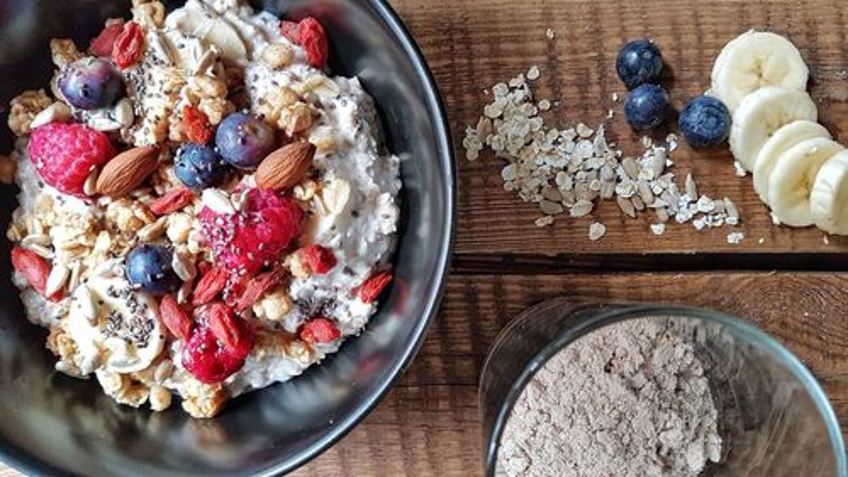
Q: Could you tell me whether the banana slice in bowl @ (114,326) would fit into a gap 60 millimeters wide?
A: yep
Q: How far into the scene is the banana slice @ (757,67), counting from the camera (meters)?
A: 0.499 meters
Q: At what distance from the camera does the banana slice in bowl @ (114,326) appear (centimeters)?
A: 45.7 centimeters
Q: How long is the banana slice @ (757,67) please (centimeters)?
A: 2.7 centimeters
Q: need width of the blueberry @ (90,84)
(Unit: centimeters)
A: 1.7 centimeters
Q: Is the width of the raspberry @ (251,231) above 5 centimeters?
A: nope
